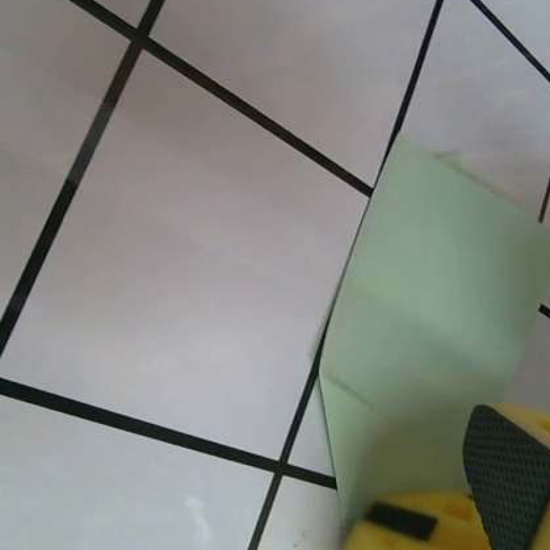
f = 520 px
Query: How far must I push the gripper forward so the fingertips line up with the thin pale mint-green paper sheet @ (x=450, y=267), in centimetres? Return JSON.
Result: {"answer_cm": 11.4}
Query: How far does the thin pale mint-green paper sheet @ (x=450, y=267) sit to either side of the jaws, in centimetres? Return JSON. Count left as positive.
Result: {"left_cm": -9.6}
